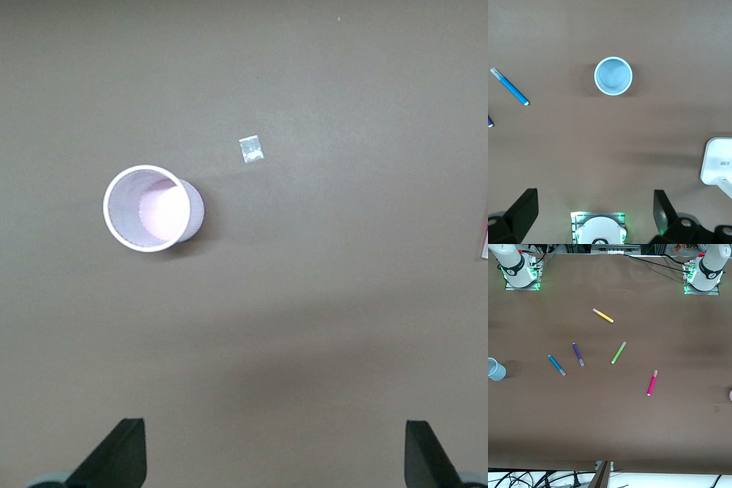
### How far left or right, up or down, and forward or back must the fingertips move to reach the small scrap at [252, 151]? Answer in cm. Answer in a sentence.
It's 5.4 cm left, 16.6 cm up and 38.8 cm forward.

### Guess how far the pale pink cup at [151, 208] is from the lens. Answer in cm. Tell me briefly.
Somewhere near 52.5 cm.

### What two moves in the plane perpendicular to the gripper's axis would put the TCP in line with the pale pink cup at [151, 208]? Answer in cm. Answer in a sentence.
It needs 17.3 cm left and 9.6 cm up.

